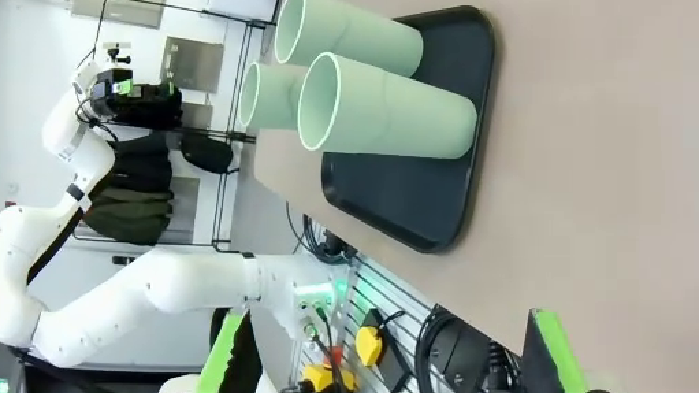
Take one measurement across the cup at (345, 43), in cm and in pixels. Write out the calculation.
Actual size: about 17.3 cm
Edges: (277, 21), (416, 67)
Size in the image = sqrt((416 - 277)^2 + (67 - 21)^2) = 146 px
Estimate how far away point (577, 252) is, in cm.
36.6
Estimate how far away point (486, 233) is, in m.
0.458
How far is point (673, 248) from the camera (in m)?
0.294
